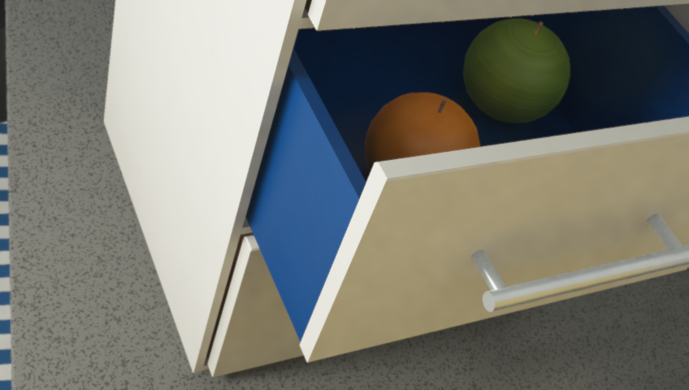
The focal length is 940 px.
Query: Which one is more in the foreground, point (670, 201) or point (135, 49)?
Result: point (670, 201)
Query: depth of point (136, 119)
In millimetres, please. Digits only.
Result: 756
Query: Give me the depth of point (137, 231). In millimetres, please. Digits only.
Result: 787
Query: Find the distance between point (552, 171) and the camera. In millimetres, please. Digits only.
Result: 477
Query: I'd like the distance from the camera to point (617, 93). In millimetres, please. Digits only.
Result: 689
